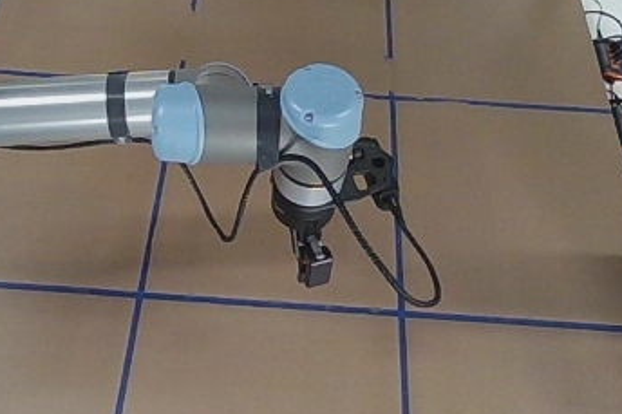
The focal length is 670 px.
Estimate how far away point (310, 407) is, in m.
0.93
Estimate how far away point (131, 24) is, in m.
1.34
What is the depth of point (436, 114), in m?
1.22
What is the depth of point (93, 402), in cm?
93.7
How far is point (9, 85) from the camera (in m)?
0.74
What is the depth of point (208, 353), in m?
0.97
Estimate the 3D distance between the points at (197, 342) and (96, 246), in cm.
22.7
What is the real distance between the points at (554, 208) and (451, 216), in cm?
17.2
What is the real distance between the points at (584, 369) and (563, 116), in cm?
44.9
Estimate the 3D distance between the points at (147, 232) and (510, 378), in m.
0.59
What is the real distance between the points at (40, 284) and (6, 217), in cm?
13.9
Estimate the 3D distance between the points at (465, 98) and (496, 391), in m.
0.51
